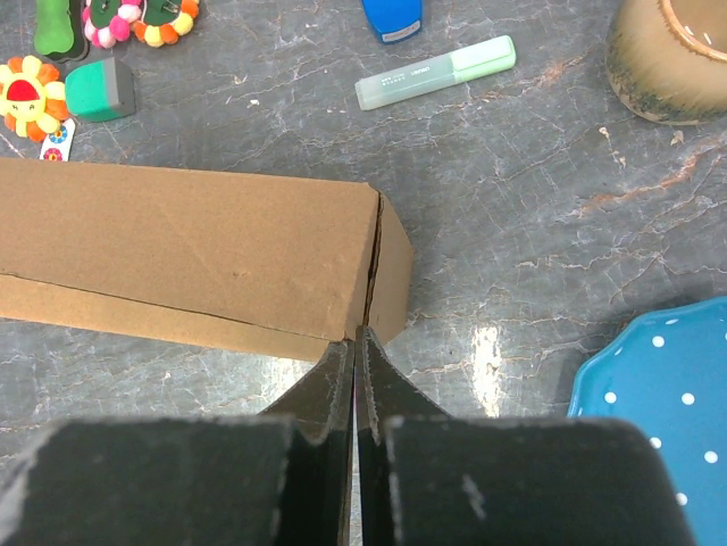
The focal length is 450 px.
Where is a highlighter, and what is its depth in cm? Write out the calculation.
Pixel: (489, 57)
Edges: (358, 96), (514, 50)
Size in the image = √((514 - 358)² + (96 - 50)²) = 163 px
Real size ≈ 11.5 cm
Depth = focal length · real size / size in the image = 450 · 11.5 / 163 = 31.7 cm
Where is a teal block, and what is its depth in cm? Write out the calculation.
Pixel: (99, 88)
Edges: (66, 93), (133, 87)
Size in the image = √((133 - 66)² + (93 - 87)²) = 67 px
Real size ≈ 5.6 cm
Depth = focal length · real size / size in the image = 450 · 5.6 / 67 = 37.6 cm
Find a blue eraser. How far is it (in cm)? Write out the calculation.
Pixel: (394, 19)
Edges: (369, 21), (420, 21)
Size in the image = 420 - 369 = 51 px
Real size ≈ 3.8 cm
Depth = focal length · real size / size in the image = 450 · 3.8 / 51 = 33.5 cm
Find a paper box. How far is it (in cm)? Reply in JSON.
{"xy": [241, 262], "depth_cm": 16.2}
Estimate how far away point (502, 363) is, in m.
0.32
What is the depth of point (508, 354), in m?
0.32
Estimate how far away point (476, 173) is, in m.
0.33
